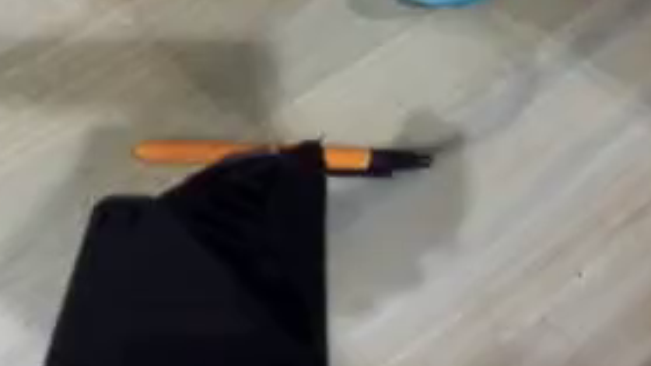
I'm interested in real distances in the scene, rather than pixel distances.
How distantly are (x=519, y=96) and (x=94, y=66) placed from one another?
21.9 cm

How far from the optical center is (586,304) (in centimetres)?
47.1

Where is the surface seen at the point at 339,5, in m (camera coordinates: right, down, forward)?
(0.007, -0.089, 0.422)

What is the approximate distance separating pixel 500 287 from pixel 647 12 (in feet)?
0.572

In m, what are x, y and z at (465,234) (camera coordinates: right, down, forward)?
(0.073, 0.026, 0.450)

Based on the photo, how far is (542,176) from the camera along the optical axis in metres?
0.459

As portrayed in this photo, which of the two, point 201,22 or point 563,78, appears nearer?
point 201,22

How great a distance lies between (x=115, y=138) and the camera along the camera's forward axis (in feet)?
1.312

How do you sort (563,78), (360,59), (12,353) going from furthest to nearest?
(563,78) > (360,59) > (12,353)

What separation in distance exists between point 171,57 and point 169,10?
0.022m

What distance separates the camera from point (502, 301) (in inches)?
18.04

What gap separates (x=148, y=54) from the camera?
0.400 m

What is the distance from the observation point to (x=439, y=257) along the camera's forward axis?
447 mm

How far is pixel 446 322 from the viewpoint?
1.479 feet

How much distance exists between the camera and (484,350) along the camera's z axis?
45.8 centimetres

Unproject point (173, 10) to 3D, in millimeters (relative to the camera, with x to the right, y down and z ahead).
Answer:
(-73, -83, 402)

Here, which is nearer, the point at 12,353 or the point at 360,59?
the point at 12,353

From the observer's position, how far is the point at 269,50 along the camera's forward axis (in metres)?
0.415

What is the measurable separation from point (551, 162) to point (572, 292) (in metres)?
0.072

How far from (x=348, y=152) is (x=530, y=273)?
123 millimetres

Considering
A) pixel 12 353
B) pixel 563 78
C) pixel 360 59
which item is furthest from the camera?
pixel 563 78

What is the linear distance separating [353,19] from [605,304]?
210 mm
